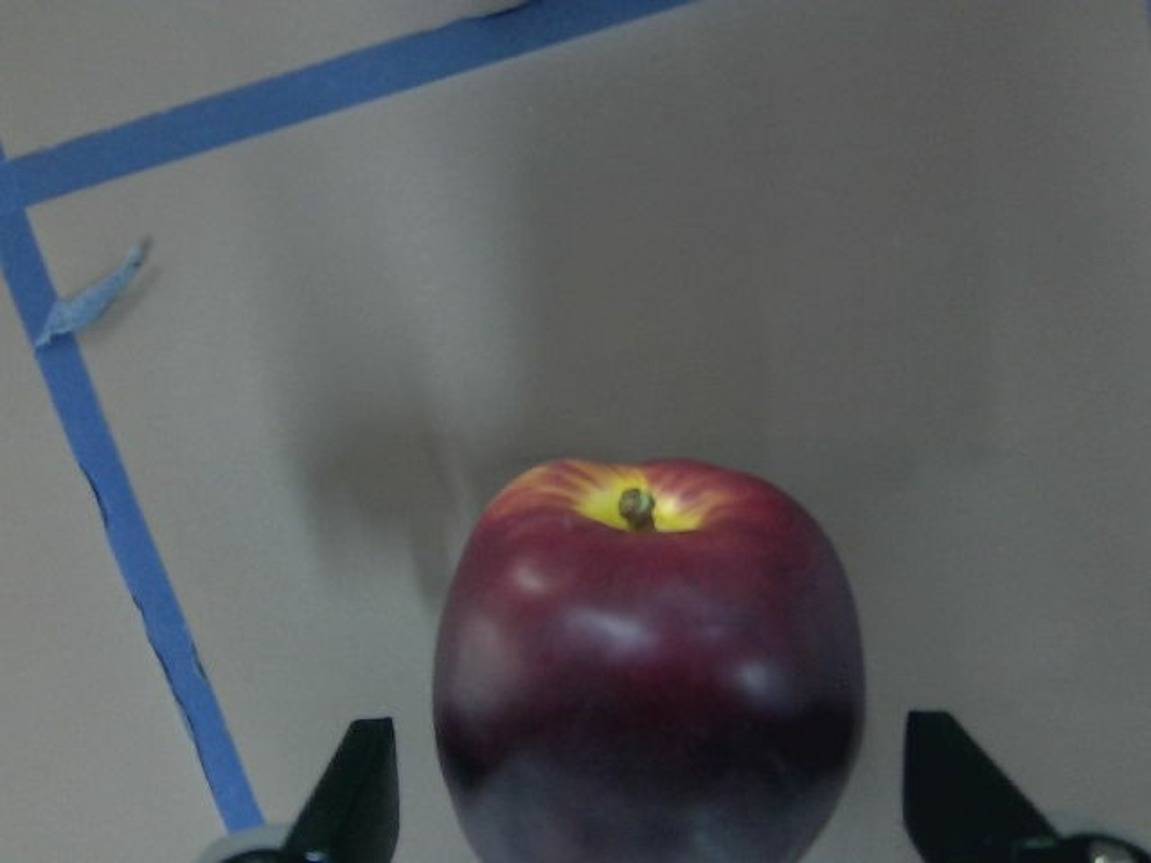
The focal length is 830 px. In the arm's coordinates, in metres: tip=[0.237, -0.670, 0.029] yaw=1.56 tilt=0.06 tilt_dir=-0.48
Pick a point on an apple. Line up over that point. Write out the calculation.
Apple: at (650, 682)
Spot straight below the gripper: (645, 733)
Gap right in the picture ≈ 0.000 m
Gap up in the picture ≈ 0.025 m
Picture right, in the arm's axes = (cos(yaw), sin(yaw)) = (cos(1.56), sin(1.56)) = (0.011, 1.000)
Picture up, in the arm's axes = (-sin(yaw), cos(yaw)) = (-1.000, 0.011)
Move = gap right * picture right + gap up * picture up = 0.000 * (0.011, 1.000) + 0.025 * (-1.000, 0.011) = (-0.025, 0.000) m
New position = tip + move = (0.237, -0.670) + (-0.025, 0.000) = (0.212, -0.670) m
Length of the move = sqrt((-0.025)^2 + 0.000^2) = 0.025 m
Lined up before moving (within 0.02 m)? 0.025 >= 0.02, so no
